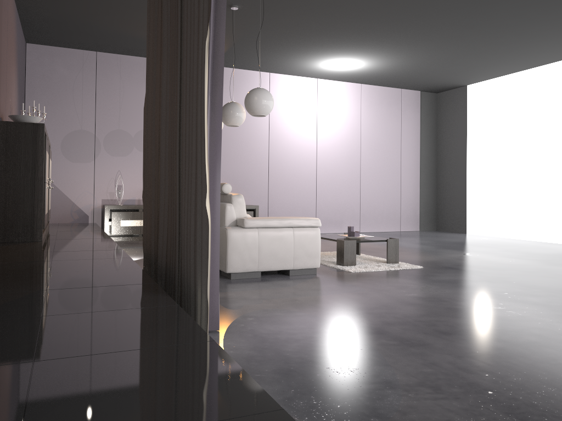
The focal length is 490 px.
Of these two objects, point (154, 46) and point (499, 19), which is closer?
point (154, 46)

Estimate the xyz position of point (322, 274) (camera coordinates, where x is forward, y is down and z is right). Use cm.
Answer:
(460, 83, 40)

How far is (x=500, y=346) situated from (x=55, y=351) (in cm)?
207

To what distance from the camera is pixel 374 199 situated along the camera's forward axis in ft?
32.5

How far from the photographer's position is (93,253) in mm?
3588

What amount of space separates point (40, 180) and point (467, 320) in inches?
147

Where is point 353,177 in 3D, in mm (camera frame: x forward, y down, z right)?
(9697, -183, 1440)

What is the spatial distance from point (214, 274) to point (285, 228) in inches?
74.6

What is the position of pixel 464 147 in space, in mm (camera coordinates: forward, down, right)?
(9868, -799, 3727)

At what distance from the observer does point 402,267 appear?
4975 mm

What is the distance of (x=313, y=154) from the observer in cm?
934

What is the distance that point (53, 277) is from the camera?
2576 millimetres

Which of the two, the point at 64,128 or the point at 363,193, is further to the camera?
the point at 363,193

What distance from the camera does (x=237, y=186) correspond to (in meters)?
8.71

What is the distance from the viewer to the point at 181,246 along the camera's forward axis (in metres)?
2.69

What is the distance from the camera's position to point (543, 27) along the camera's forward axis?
6409 millimetres

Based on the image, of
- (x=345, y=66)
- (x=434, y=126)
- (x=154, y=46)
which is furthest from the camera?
(x=434, y=126)

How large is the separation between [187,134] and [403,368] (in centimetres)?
151

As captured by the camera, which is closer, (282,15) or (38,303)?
(38,303)

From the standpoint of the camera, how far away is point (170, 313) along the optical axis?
1.83 meters

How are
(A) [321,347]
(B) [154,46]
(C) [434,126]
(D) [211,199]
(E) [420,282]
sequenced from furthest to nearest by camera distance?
(C) [434,126]
(E) [420,282]
(B) [154,46]
(D) [211,199]
(A) [321,347]

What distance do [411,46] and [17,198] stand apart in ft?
18.6

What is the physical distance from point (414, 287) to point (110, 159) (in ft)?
18.3
